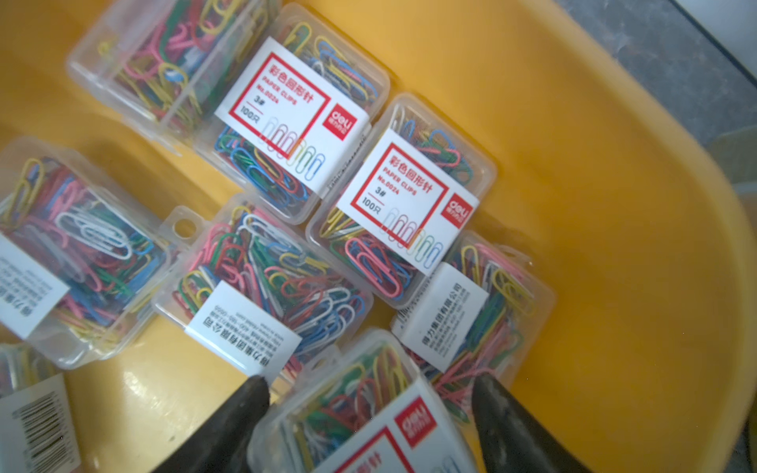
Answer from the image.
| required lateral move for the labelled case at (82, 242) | left |
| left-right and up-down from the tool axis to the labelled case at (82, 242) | left 4.1 in, up 1.7 in |
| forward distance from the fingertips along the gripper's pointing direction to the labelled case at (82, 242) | 0.8 in |
